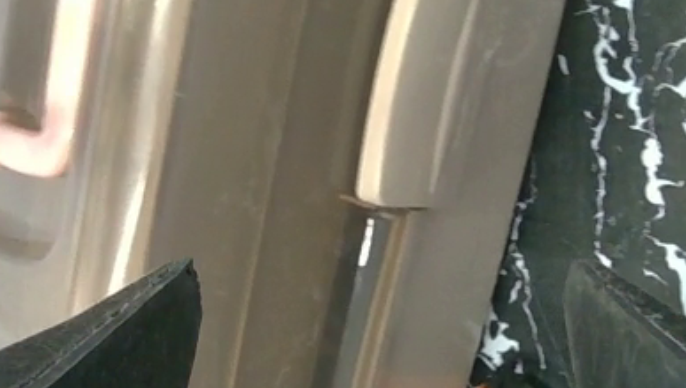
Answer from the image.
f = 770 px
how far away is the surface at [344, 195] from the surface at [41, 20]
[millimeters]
118

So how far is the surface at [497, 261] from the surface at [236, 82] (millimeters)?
170

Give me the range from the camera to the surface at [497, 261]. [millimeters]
355

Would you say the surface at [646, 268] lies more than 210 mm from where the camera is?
Yes

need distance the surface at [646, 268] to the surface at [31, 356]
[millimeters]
286

